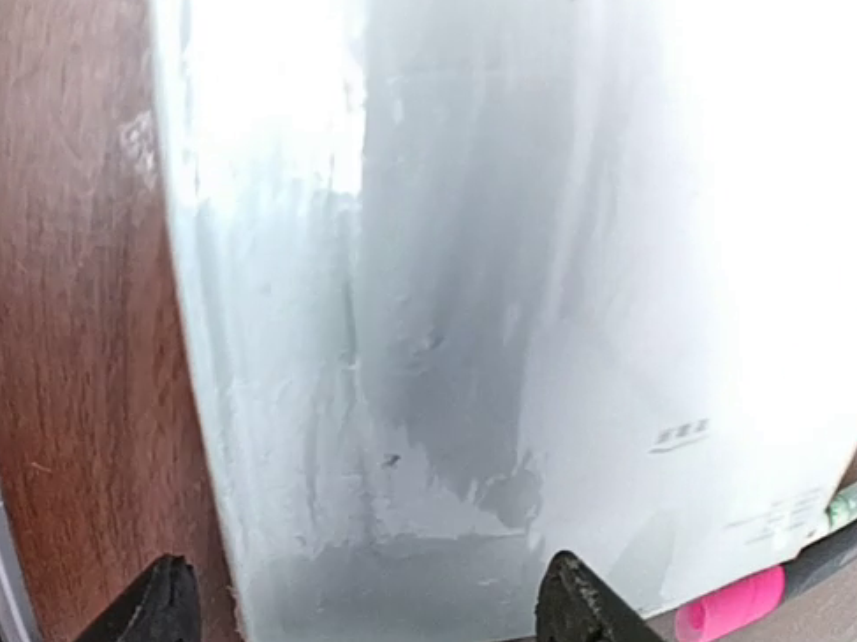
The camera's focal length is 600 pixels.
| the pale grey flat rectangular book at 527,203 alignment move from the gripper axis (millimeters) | right by 21, up by 64 |
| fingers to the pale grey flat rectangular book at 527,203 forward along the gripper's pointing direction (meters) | 0.012 |
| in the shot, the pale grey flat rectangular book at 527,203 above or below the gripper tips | above |
